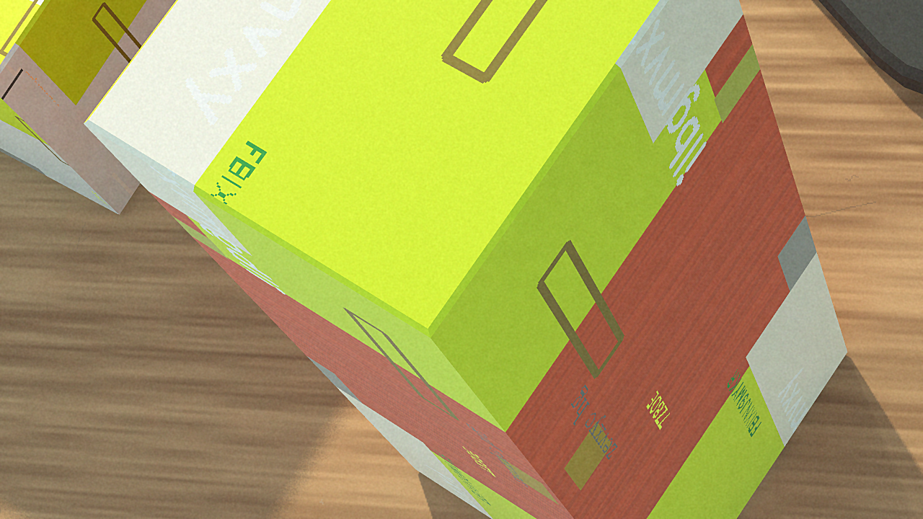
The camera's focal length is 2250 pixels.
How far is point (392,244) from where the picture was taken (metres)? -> 0.317
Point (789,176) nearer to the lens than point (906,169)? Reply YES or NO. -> YES
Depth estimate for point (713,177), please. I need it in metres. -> 0.370
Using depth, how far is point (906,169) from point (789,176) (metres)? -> 0.107
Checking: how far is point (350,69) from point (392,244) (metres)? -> 0.029
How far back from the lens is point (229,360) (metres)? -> 0.525
